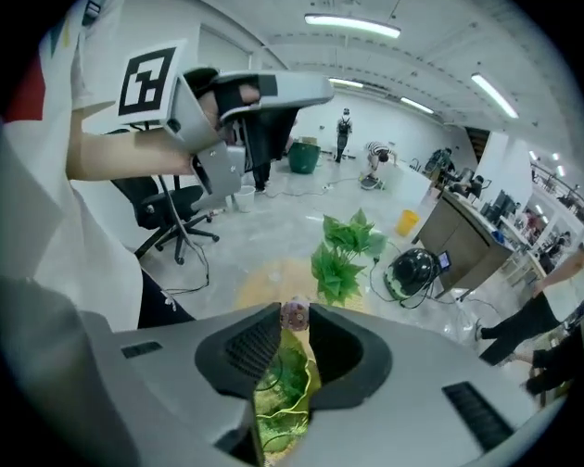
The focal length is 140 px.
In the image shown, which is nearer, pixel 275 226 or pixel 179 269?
pixel 179 269

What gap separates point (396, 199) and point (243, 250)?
9.446 ft

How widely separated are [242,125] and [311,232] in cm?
136.3

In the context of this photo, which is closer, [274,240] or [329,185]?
[274,240]

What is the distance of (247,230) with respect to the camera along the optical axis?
1.410 m

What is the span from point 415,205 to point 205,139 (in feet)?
11.507

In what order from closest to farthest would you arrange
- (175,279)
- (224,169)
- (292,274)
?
1. (224,169)
2. (292,274)
3. (175,279)

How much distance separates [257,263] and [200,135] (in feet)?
3.621

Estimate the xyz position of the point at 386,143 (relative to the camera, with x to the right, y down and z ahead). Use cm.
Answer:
(352.9, -342.8, 414.2)

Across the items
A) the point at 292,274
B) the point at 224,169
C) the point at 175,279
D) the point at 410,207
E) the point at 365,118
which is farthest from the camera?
the point at 365,118

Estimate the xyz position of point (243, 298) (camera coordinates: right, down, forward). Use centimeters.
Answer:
(-17.8, 23.8, 47.0)

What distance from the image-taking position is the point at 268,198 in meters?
1.927

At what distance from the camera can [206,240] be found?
1.267m

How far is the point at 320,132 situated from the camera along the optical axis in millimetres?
4660

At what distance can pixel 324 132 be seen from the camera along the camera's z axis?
4.620m

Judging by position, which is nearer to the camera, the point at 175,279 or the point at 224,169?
the point at 224,169

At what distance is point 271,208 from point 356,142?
4.980 meters

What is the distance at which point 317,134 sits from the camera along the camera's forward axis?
4.728 m

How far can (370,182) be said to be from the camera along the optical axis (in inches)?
101.72

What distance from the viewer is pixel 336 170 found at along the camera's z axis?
3276 millimetres

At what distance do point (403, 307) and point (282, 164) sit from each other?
3.534 meters

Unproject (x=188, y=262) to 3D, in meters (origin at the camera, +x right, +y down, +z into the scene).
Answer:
(-0.904, 0.254, 1.058)

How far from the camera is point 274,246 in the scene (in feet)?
4.159
